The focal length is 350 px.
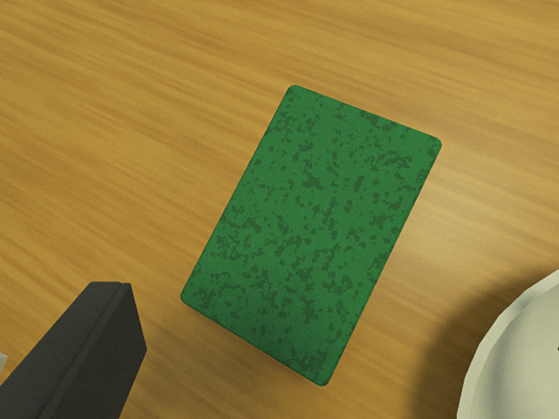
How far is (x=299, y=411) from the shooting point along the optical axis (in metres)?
0.133

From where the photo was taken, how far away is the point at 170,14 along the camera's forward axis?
17.8cm

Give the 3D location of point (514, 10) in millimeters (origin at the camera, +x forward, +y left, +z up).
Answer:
(144, -98, 83)

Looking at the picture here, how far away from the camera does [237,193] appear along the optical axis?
0.406 feet

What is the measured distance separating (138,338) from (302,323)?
0.172 feet

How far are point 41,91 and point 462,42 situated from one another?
0.210 metres

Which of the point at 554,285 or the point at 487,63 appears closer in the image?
the point at 554,285

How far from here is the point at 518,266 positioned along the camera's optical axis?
0.416 feet

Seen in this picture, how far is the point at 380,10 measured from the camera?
0.156m

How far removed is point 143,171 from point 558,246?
0.570ft

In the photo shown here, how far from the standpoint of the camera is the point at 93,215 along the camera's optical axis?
166 millimetres

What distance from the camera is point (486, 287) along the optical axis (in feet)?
0.419

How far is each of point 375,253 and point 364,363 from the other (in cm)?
4.9

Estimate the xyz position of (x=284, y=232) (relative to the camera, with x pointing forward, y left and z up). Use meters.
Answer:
(0.118, -0.002, -0.008)

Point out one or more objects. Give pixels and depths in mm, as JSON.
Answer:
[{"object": "sponge", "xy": [310, 230], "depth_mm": 116}]

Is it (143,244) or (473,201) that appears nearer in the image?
(473,201)

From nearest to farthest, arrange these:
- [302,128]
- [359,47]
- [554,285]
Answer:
1. [554,285]
2. [302,128]
3. [359,47]

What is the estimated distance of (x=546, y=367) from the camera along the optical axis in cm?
11.6
